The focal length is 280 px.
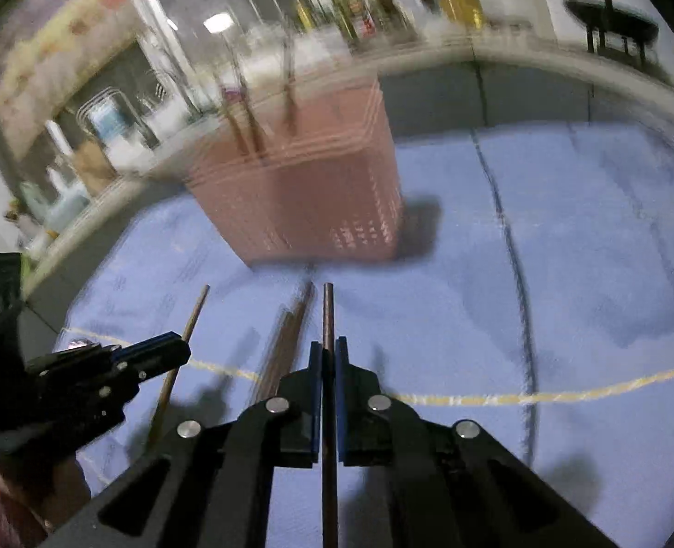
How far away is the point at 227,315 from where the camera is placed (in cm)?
23.8

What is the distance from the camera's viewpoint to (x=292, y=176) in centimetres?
18.0

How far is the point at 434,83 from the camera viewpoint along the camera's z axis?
595 millimetres

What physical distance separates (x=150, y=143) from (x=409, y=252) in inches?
41.88

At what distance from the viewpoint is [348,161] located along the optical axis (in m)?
0.162

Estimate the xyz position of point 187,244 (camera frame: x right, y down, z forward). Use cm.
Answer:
(-20.7, -4.2, 35.5)

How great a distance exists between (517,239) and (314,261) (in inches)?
6.78

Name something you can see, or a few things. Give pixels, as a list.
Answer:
- dark chopstick (327, 316)

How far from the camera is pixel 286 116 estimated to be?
23.3 centimetres

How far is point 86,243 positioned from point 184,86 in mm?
676

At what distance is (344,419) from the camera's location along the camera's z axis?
0.246ft

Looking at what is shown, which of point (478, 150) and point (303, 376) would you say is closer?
point (303, 376)

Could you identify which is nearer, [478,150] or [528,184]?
[528,184]

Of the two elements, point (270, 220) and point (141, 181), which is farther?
point (141, 181)

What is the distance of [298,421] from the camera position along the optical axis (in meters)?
0.074

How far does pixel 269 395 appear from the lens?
0.173 meters

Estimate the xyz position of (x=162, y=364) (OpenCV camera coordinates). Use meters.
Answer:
(-0.103, 0.053, 0.139)

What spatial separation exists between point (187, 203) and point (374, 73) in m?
0.518
